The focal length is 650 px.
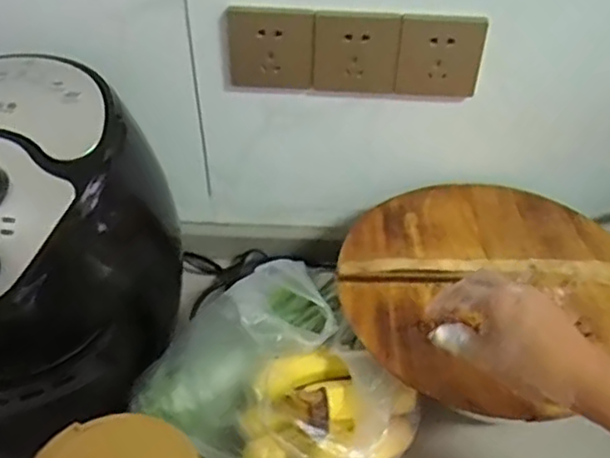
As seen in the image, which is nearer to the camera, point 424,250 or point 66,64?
point 66,64

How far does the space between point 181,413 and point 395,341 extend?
19.9cm

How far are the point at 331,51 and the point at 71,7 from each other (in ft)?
0.892

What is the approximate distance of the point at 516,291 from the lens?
18.88 inches

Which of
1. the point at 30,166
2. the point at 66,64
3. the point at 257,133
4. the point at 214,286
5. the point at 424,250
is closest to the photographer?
the point at 30,166

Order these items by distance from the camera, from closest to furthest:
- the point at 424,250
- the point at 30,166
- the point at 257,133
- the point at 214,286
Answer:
the point at 30,166 → the point at 424,250 → the point at 257,133 → the point at 214,286

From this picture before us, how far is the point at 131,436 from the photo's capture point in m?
0.435

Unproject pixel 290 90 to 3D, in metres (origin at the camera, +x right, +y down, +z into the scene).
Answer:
(-0.016, -0.149, 0.694)

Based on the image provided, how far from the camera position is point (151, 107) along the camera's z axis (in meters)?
0.736

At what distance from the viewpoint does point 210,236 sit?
83.9 centimetres

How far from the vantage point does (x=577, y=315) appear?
609 mm

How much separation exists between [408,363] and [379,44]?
0.317 meters

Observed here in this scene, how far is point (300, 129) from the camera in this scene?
737mm

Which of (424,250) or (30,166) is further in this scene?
(424,250)

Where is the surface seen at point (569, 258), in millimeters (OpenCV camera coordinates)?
(271, 30, 656)

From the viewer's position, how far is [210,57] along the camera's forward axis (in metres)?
0.680

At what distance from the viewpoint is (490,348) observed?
476mm

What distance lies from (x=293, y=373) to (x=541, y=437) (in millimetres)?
281

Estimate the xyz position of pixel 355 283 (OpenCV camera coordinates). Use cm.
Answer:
(5.0, 5.4, 63.7)

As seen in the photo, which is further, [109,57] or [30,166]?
[109,57]

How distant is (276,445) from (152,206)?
26.9cm

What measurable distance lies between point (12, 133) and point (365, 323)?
35.3 centimetres

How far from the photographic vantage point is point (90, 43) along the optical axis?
2.284 ft
